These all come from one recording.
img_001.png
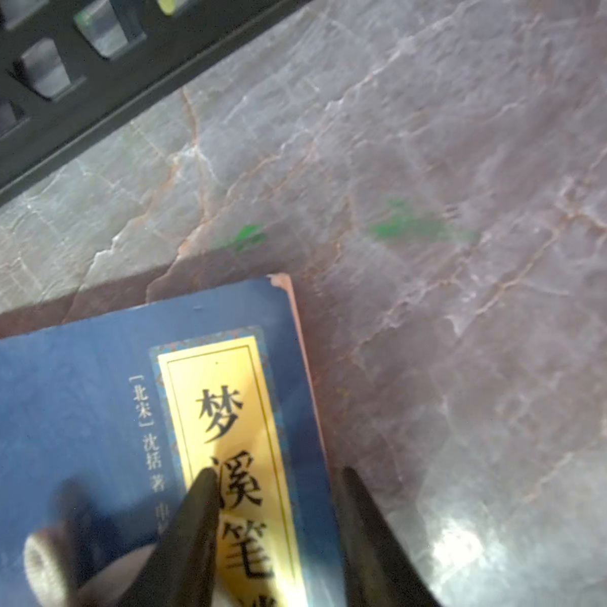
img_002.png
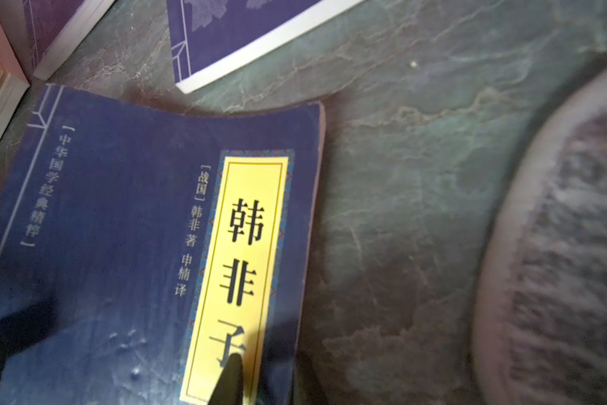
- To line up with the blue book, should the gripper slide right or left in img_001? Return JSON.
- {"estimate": "left"}
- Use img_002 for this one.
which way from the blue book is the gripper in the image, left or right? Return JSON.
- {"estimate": "right"}
